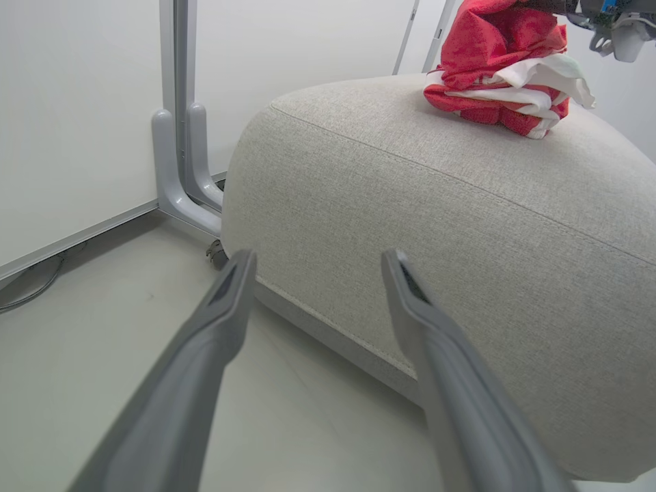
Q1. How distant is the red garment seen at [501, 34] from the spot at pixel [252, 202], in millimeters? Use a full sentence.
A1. A straight line from the spot at pixel [252, 202] to the red garment seen at [501, 34] would be 318 millimeters long.

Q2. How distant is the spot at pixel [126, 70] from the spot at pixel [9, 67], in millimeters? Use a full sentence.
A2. A straight line from the spot at pixel [9, 67] to the spot at pixel [126, 70] would be 143 millimeters long.

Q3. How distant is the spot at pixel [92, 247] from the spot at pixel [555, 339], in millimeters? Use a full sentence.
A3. A straight line from the spot at pixel [555, 339] to the spot at pixel [92, 247] would be 700 millimeters long.

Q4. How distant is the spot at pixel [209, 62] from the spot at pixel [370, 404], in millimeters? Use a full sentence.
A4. A straight line from the spot at pixel [370, 404] to the spot at pixel [209, 62] would be 623 millimeters long.

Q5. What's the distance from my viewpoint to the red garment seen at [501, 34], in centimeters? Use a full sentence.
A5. Relative to the camera, the red garment seen at [501, 34] sits at a depth of 31.7 centimeters.

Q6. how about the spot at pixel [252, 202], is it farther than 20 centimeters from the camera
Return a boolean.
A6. true

